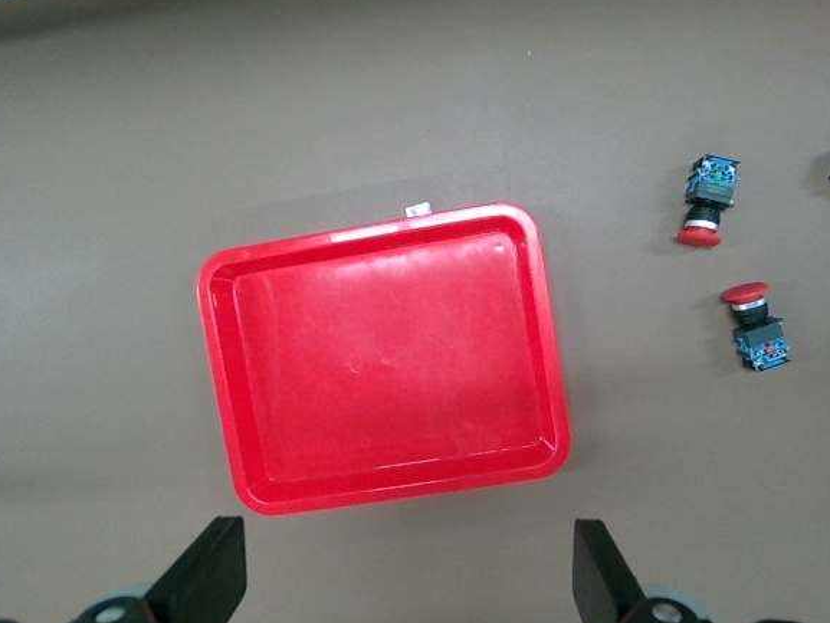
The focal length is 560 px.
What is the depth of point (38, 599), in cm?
59.5
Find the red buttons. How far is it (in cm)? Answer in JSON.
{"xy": [707, 202], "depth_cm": 51.1}
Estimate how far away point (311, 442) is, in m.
0.566
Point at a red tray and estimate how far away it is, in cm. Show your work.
Location: (217, 384)
Edges: (214, 387), (555, 335)
Size in the image = √((555 - 214)² + (387 - 335)²) = 345 px
Actual size ≈ 33.1 cm
Distance = focal length × actual size / size in the image = 560 × 33.1 / 345 = 53.7 cm
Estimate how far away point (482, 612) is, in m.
0.570
